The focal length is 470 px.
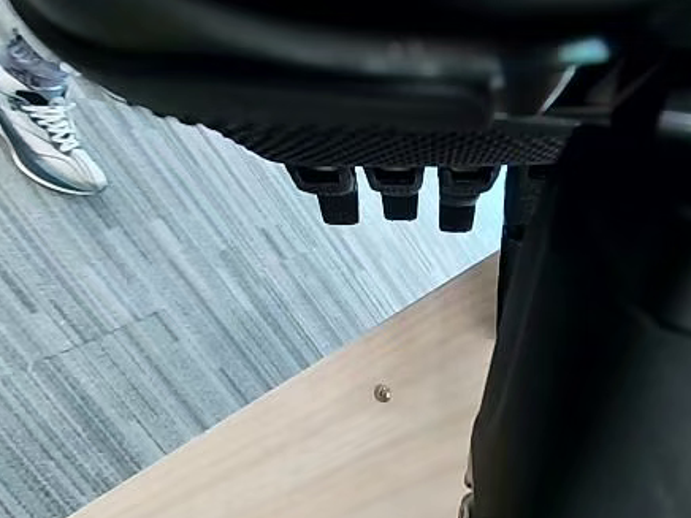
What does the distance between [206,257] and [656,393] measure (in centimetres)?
118.1

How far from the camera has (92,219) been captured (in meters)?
1.022

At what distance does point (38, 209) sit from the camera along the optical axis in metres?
0.967

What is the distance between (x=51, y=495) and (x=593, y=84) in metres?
0.935

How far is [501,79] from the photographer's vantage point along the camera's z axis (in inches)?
1.91

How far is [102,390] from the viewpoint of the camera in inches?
34.27

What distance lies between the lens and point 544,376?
4.6cm

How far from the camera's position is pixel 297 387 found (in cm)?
20.5

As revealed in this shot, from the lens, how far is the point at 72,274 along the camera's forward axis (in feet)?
3.090

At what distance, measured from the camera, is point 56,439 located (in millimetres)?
806

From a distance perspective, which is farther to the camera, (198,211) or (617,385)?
(198,211)

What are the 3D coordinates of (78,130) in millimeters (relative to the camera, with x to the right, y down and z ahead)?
(-548, -265, 1122)

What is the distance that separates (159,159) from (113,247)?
31.6 cm

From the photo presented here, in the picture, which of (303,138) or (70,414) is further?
(70,414)

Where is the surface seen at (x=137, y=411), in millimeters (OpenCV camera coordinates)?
(-360, 269, 881)

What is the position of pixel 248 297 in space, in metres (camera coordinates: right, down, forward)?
(-0.230, 0.094, 1.195)

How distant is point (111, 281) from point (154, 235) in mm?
159

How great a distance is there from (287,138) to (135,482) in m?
0.239

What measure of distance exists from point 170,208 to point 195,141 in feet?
0.976

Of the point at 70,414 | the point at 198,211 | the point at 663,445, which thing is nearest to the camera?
the point at 663,445

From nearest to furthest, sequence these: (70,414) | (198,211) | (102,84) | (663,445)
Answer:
(663,445) → (102,84) → (70,414) → (198,211)

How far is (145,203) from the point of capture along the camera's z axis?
1.133 metres
